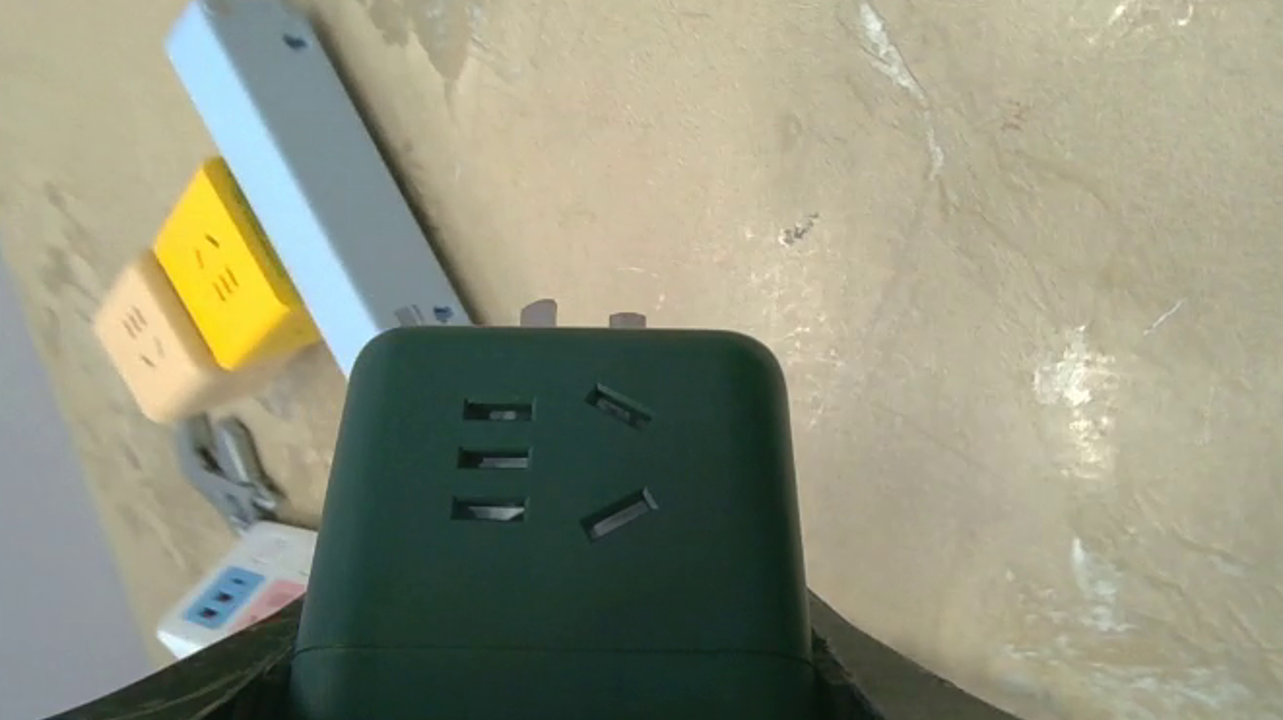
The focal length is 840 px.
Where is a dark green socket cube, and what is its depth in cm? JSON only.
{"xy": [554, 664], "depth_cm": 8.3}
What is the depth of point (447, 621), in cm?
8.5
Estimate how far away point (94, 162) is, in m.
0.435
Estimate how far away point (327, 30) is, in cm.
30.6
